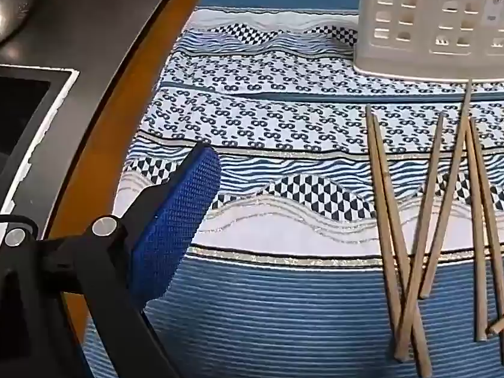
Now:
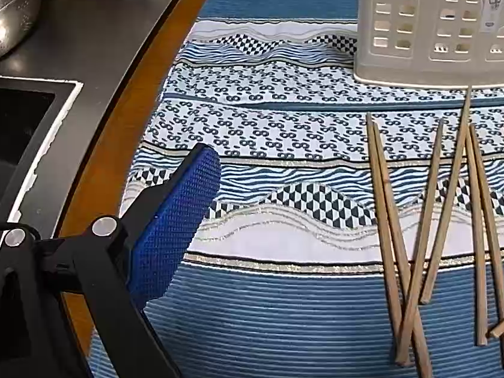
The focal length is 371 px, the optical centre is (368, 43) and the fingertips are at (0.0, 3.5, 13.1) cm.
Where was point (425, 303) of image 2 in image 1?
[424, 297]
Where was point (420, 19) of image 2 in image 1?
[421, 11]
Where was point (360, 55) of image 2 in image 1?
[360, 46]
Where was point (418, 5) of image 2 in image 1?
out of view
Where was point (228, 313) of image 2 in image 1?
[224, 307]
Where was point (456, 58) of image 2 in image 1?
[457, 51]
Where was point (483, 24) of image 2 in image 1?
[485, 17]
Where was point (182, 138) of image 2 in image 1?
[179, 127]
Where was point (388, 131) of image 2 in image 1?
[388, 124]
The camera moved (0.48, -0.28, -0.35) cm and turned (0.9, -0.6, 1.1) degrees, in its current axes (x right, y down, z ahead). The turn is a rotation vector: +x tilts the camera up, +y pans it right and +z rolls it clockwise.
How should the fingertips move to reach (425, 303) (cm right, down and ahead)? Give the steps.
In image 1: (424, 297)
Lens distortion: too large to triangulate
Depth ≈ 21.1 cm
Right of the camera ≈ 3.9 cm
Down from the camera ≈ 18.2 cm
From the fingertips = (right, down, depth) - fingertips = (3.9, 18.2, 21.1) - (0.0, 3.5, 13.1) = (3.9, 14.7, 8.0) cm
Between the fingers? no
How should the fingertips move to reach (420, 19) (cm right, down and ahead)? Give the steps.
In image 1: (421, 11)
Lens distortion: small
Without the rotation = (421, 11) rotated by (-0.9, 0.6, -1.1) degrees = (424, 16)
Shift in x = 424 - 420 = 4 px, too small to triangulate
Depth ≈ 35.4 cm
Right of the camera = (x - centre x) * depth / focal length = (420 - 368) * 35.4 / 371 = 5.0 cm
Down from the camera = (y - centre y) * depth / focal length = (19 - 43) * 35.4 / 371 = -2.3 cm
From the fingertips = (right, down, depth) - fingertips = (5.0, -2.3, 35.4) - (0.0, 3.5, 13.1) = (5.0, -5.8, 22.3) cm
Between the fingers? no
